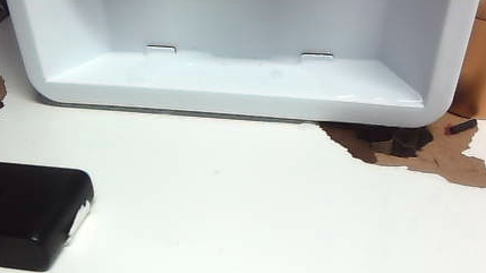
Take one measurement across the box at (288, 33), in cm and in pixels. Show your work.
Physical size ≈ 24.2 cm
Opposite edges: (16, 33), (469, 33)
Size in pixels = 469 - 16 = 453 px
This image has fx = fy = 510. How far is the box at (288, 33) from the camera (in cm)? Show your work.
Depth = focal length * physical size / size in pixels = 510 * 24.2 / 453 = 27.2 cm
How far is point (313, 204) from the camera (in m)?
0.24
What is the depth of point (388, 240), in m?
0.21
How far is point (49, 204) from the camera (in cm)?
21.9
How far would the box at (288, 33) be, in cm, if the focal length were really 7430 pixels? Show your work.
Depth = focal length * physical size / size in pixels = 7430 * 24.2 / 453 = 396.9 cm
